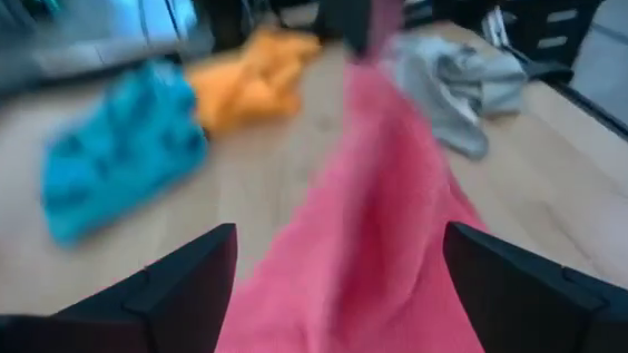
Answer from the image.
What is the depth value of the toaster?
not found
So which is further, the surface at (584, 285) or the surface at (302, 101)?
the surface at (302, 101)
How far does the surface at (94, 217) lie from the point of view of this shot?
roughly 32.1 cm
What distance is there between the blue towel near (118, 157) and the surface at (9, 270)?
roughly 13.5 cm
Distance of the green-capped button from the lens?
green-capped button not found
